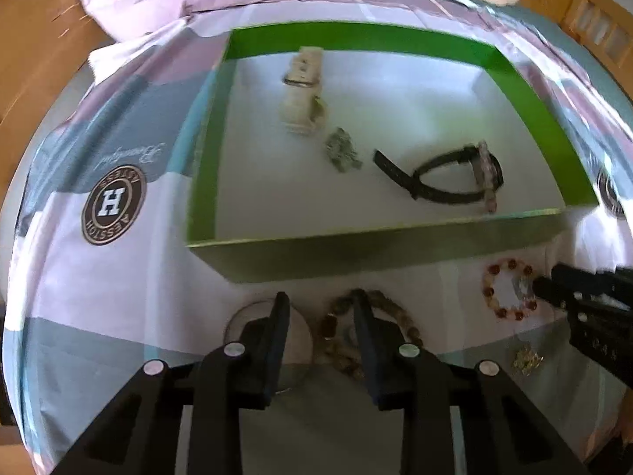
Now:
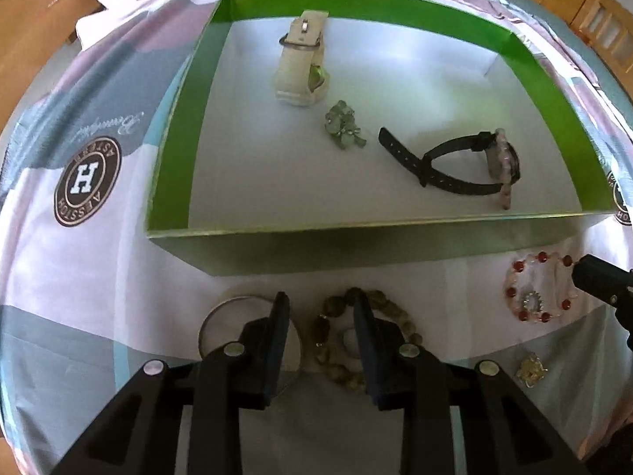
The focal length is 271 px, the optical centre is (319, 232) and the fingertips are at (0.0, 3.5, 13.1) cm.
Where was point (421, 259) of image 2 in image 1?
[417, 262]
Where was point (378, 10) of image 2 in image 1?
[369, 40]
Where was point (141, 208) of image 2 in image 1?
[169, 227]
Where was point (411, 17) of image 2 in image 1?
[400, 45]
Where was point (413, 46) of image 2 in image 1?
[402, 69]
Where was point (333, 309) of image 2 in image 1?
[338, 308]
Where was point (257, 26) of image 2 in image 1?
[261, 62]
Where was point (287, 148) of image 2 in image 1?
[295, 172]
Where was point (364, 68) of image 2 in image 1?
[358, 94]
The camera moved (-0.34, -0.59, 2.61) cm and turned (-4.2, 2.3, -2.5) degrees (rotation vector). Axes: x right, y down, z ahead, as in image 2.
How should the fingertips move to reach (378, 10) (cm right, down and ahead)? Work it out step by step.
Match in image 1: (369, 40)
Lens distortion: too large to triangulate
Depth by eye ≈ 16.6 cm
Right of the camera ≈ 5.0 cm
Down from the camera ≈ -18.6 cm
Offset = (right, down, depth) - fingertips = (5.0, -18.6, 16.6) - (0.0, 3.5, 13.1) = (5.0, -22.1, 3.5) cm
Between the fingers? no
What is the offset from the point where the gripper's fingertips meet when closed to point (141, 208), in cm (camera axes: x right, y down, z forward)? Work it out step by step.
Match in image 1: (169, 227)
Lens distortion: too large to triangulate
Depth by eye ≈ 14.7 cm
Right of the camera ≈ -11.5 cm
Down from the camera ≈ -1.5 cm
Offset = (right, down, depth) - fingertips = (-11.5, -1.5, 14.7) - (0.0, 3.5, 13.1) = (-11.5, -5.0, 1.6) cm
Between the fingers? no
